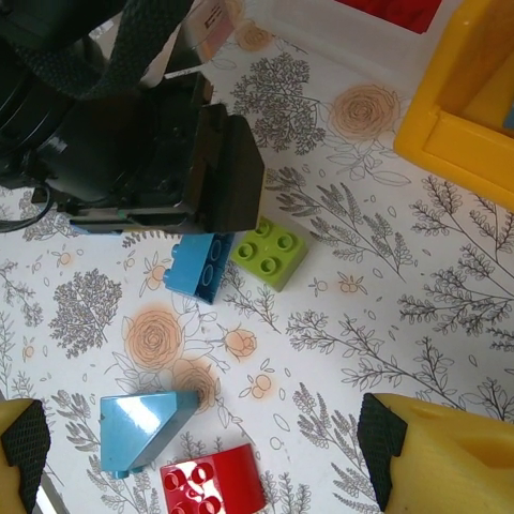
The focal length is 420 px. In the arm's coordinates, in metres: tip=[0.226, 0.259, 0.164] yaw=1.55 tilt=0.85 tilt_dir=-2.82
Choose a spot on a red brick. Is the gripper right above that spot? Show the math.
Red brick: pixel (211, 483)
Going straight down, the gripper lands at: (300, 409)
Offset right in the picture ≈ -0.046 m
Offset up in the picture ≈ -0.035 m
Picture right, in the arm's axes = (cos(yaw), sin(yaw)) = (cos(1.55), sin(1.55)) = (0.021, 1.000)
Picture up, in the arm's axes = (-sin(yaw), cos(yaw)) = (-1.000, 0.021)
Move = offset right × picture right + offset up × picture up = -0.046 × (0.021, 1.000) + (-0.035) × (-1.000, 0.021) = (0.034, -0.047) m
Goal = tip + move = (0.226, 0.259) + (0.034, -0.047) = (0.260, 0.212) m
Length of the move = √(0.034² + (-0.047)²) = 0.058 m
Lined up (within 0.02 m)? 0.058 ≥ 0.02, so no
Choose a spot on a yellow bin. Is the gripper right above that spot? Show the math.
Yellow bin: pixel (463, 129)
Going straight down, the gripper lands at: (300, 409)
Offset right in the picture ≈ 0.093 m
Offset up in the picture ≈ 0.122 m
Picture right, in the arm's axes = (cos(yaw), sin(yaw)) = (cos(1.55), sin(1.55)) = (0.021, 1.000)
Picture up, in the arm's axes = (-sin(yaw), cos(yaw)) = (-1.000, 0.021)
Move = offset right × picture right + offset up × picture up = 0.093 × (0.021, 1.000) + 0.122 × (-1.000, 0.021) = (-0.120, 0.096) m
Goal = tip + move = (0.226, 0.259) + (-0.120, 0.096) = (0.106, 0.355) m
Length of the move = √((-0.120)² + 0.096²) = 0.154 m
Lined up (within 0.02 m)? 0.154 ≥ 0.02, so no
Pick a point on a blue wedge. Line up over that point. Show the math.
Blue wedge: pixel (142, 427)
Going straight down, the gripper lands at: (300, 409)
Offset right in the picture ≈ -0.080 m
Offset up in the picture ≈ -0.009 m
Picture right, in the arm's axes = (cos(yaw), sin(yaw)) = (cos(1.55), sin(1.55)) = (0.021, 1.000)
Picture up, in the arm's axes = (-sin(yaw), cos(yaw)) = (-1.000, 0.021)
Move = offset right × picture right + offset up × picture up = -0.080 × (0.021, 1.000) + (-0.009) × (-1.000, 0.021) = (0.007, -0.080) m
Goal = tip + move = (0.226, 0.259) + (0.007, -0.080) = (0.233, 0.179) m
Length of the move = √(0.007² + (-0.080)²) = 0.080 m
Lined up before moving (within 0.02 m)? 0.080 ≥ 0.02, so no
